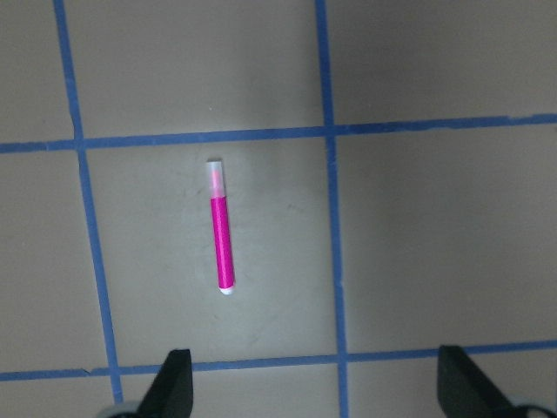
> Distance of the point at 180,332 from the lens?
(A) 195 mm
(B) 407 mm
B
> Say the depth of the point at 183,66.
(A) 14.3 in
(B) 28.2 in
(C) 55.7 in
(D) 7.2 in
A
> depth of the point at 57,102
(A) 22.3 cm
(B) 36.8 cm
B
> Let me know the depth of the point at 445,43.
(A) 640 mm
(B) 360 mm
B
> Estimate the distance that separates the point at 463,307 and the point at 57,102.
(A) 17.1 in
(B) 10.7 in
A
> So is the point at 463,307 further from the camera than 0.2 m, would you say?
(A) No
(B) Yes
B
